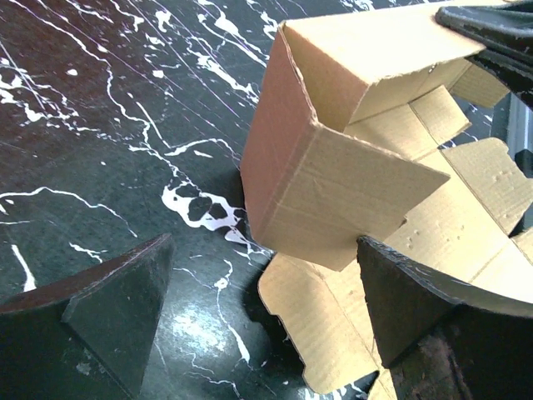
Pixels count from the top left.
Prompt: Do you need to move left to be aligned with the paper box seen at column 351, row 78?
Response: No.

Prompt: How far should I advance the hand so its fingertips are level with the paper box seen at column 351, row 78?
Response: Around 2.6 cm to go.

